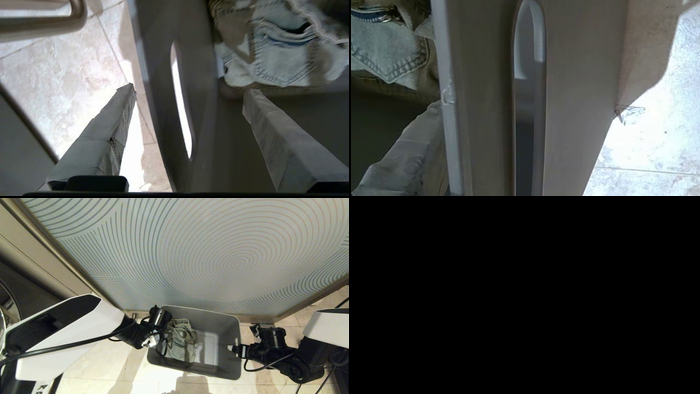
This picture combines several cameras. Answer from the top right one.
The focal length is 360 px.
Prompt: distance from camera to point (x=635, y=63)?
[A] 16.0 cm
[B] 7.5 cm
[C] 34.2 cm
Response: C

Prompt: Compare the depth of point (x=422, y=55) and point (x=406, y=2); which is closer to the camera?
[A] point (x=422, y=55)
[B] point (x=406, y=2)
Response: B

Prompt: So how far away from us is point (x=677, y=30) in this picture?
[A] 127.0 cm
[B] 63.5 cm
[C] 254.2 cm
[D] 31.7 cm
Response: D

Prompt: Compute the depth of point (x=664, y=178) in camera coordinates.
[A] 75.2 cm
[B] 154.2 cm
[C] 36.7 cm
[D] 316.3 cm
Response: C

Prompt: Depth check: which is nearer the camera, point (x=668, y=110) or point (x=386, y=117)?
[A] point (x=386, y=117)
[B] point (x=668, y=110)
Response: B

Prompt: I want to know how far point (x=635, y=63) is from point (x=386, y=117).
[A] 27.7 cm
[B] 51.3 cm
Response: A

